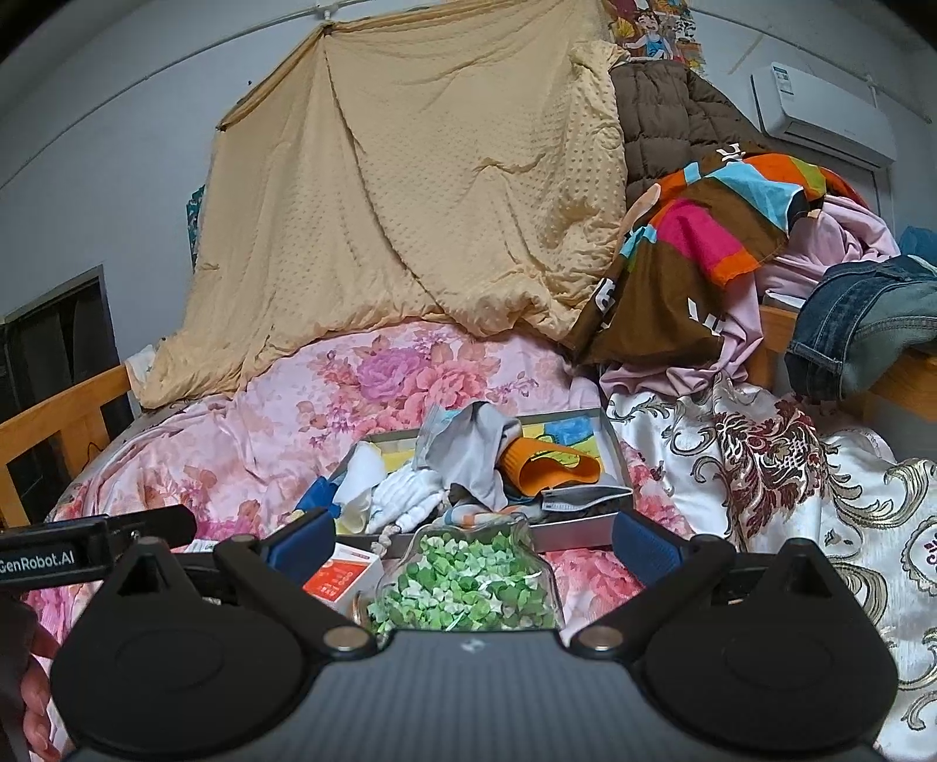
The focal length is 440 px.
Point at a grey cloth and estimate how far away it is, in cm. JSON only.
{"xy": [463, 453], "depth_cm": 41.4}
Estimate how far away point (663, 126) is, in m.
0.651
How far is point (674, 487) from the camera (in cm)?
41.8
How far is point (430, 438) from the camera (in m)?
0.416
